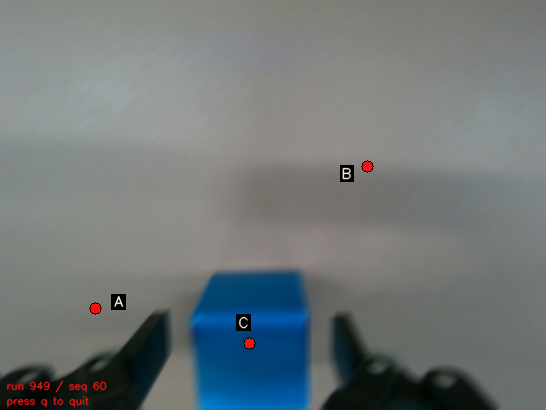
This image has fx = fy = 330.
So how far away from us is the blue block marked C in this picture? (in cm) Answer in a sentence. The depth of the blue block marked C is 14.1 cm.
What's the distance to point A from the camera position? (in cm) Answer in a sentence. Measured from the camera, point A is 18.8 cm away.
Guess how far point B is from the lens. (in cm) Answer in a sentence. Point B has a depth from the camera of 17.2 cm.
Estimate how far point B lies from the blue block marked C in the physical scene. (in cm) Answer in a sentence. The distance of the blue block marked C from point B is about 10.3 cm.
